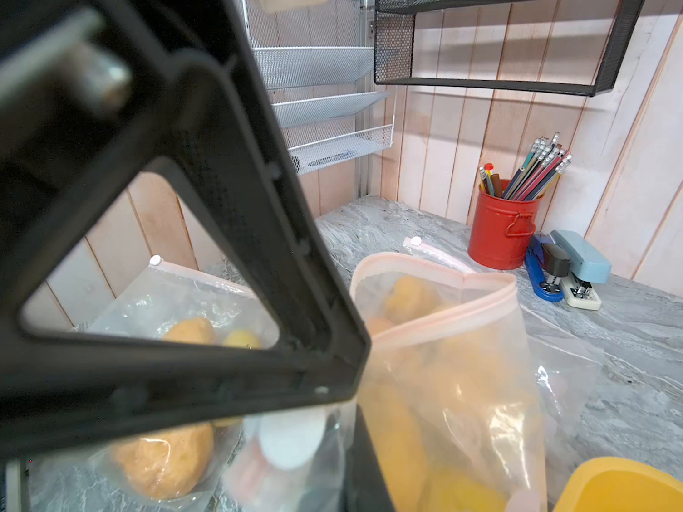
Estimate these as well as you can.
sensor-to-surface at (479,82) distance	18.6 inches.
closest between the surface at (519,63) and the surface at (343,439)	The surface at (343,439).
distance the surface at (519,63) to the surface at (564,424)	20.3 inches.
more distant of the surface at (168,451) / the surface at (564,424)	The surface at (564,424).
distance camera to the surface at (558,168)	17.1 inches.
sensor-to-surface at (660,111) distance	16.2 inches.
